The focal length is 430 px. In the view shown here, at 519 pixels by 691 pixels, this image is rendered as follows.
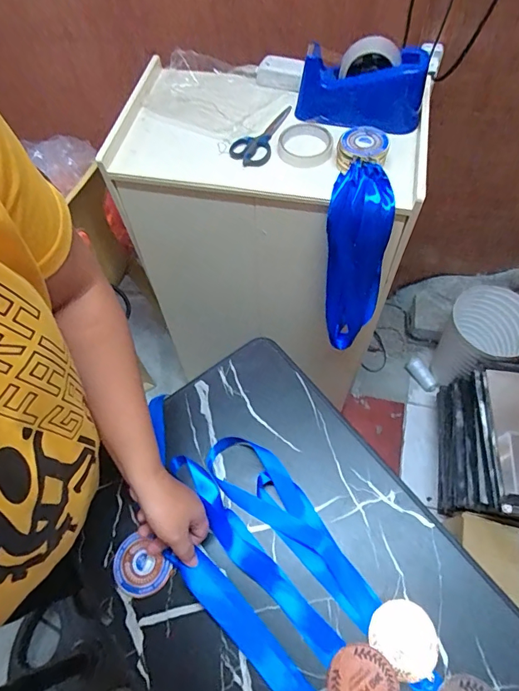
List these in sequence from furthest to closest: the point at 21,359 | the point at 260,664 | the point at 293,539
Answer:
1. the point at 293,539
2. the point at 260,664
3. the point at 21,359

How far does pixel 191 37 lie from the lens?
1.055m

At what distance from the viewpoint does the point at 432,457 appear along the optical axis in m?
1.254

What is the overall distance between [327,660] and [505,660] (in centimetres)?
19.7

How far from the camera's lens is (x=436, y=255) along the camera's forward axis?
1429 millimetres

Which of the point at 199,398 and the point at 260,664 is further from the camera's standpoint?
the point at 199,398

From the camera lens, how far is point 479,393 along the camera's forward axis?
1087 mm

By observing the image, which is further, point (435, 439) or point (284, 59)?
point (435, 439)

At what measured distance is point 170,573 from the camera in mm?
539

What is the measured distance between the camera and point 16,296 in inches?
11.24

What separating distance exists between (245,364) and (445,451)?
78.2 centimetres

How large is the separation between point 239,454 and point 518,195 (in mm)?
1132

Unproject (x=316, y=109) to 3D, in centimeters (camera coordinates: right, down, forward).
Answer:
(10.6, -43.8, 80.6)

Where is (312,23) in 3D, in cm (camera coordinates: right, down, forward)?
(12.2, -73.6, 99.3)

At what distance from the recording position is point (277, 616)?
0.519 meters

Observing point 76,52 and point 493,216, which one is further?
point 493,216

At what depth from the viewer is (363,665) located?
485 millimetres

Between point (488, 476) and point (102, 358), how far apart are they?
3.087 ft

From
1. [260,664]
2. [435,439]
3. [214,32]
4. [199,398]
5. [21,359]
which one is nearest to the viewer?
[21,359]

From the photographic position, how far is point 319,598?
522 mm

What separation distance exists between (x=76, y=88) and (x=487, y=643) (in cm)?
146.5

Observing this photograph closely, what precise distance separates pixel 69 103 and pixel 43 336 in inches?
46.42

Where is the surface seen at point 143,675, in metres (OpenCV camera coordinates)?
(-0.133, 0.378, 0.497)
